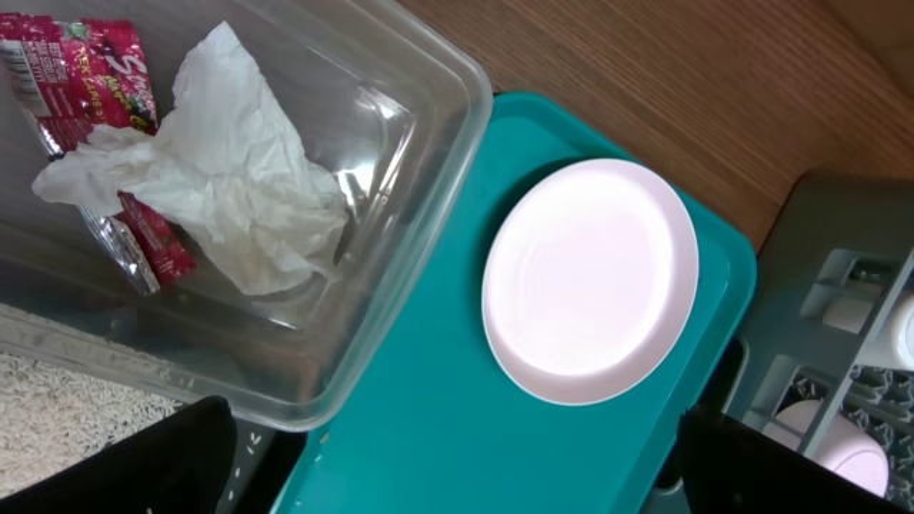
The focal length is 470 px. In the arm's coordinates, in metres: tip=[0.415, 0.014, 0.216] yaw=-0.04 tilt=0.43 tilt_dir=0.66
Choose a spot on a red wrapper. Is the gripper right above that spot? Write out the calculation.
Red wrapper: pixel (74, 63)
Spot straight below the gripper: (343, 250)
Gap right in the picture ≈ -0.125 m
Gap up in the picture ≈ 0.100 m
Picture right, in the arm's axes = (cos(yaw), sin(yaw)) = (cos(-0.04), sin(-0.04)) = (0.999, -0.040)
Picture up, in the arm's axes = (-sin(yaw), cos(yaw)) = (0.040, 0.999)
Move = gap right · picture right + gap up · picture up = -0.125 · (0.999, -0.040) + 0.100 · (0.040, 0.999) = (-0.121, 0.105) m
New position = tip + move = (0.415, 0.014) + (-0.121, 0.105) = (0.294, 0.119) m
Distance to move = √((-0.121)² + 0.105²) = 0.160 m
Lined up (within 0.02 m)? 0.160 ≥ 0.02, so no
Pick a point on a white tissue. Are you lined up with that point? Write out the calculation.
White tissue: pixel (223, 173)
Spot straight below the gripper: (343, 250)
Gap right in the picture ≈ -0.063 m
Gap up in the picture ≈ 0.049 m
Picture right, in the arm's axes = (cos(yaw), sin(yaw)) = (cos(-0.04), sin(-0.04)) = (0.999, -0.040)
Picture up, in the arm's axes = (-sin(yaw), cos(yaw)) = (0.040, 0.999)
Move = gap right · picture right + gap up · picture up = -0.063 · (0.999, -0.040) + 0.049 · (0.040, 0.999) = (-0.061, 0.051) m
New position = tip + move = (0.415, 0.014) + (-0.061, 0.051) = (0.354, 0.065) m
Distance to move = √((-0.061)² + 0.051²) = 0.080 m
Lined up (within 0.02 m)? 0.080 ≥ 0.02, so no
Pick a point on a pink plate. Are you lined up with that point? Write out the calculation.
Pink plate: pixel (591, 266)
Spot straight below the gripper: (343, 250)
Gap right in the picture ≈ 0.185 m
Gap up in the picture ≈ -0.020 m
Picture right, in the arm's axes = (cos(yaw), sin(yaw)) = (cos(-0.04), sin(-0.04)) = (0.999, -0.040)
Picture up, in the arm's axes = (-sin(yaw), cos(yaw)) = (0.040, 0.999)
Move = gap right · picture right + gap up · picture up = 0.185 · (0.999, -0.040) + (-0.020) · (0.040, 0.999) = (0.184, -0.027) m
New position = tip + move = (0.415, 0.014) + (0.184, -0.027) = (0.599, -0.013) m
Distance to move = √(0.184² + (-0.027)²) = 0.186 m
Lined up (within 0.02 m)? 0.186 ≥ 0.02, so no
